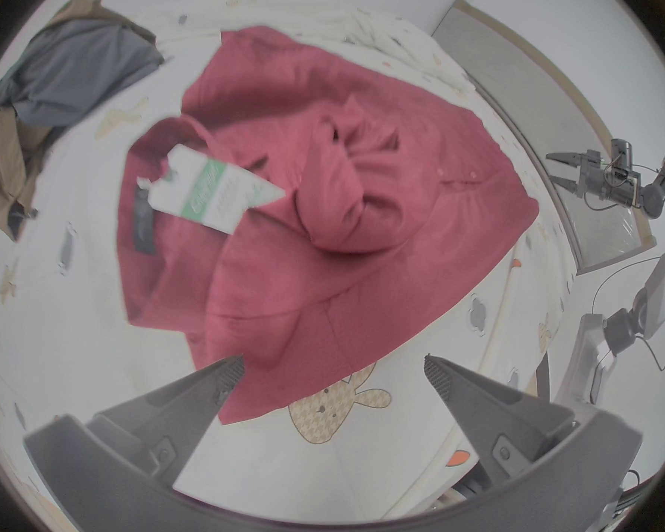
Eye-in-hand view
<question>How far would I have to move to get from the spot at (276, 158) to the spot at (477, 119) in a straight line?
A. 63 cm
B. 29 cm</question>
<answer>A</answer>
<question>Find out if the spot at (168, 177) is farther than 20 cm from the camera
A. Yes
B. No</question>
<answer>B</answer>
<question>Would you say the spot at (264, 256) lies more than 7.9 cm from where the camera is?
A. Yes
B. No</question>
<answer>A</answer>
<question>What is the depth value of the spot at (477, 119)?
A. 22 cm
B. 39 cm
C. 13 cm
D. 69 cm</question>
<answer>B</answer>
<question>What's the camera's distance to the spot at (261, 366)?
A. 11 cm
B. 20 cm</question>
<answer>A</answer>
<question>Identify the one closer to the camera: the spot at (276, 158) or the spot at (185, 313).
A. the spot at (276, 158)
B. the spot at (185, 313)</question>
<answer>B</answer>
<question>From this vantage point, how far off is the spot at (395, 197)?
A. 21 cm
B. 38 cm
C. 11 cm</question>
<answer>C</answer>
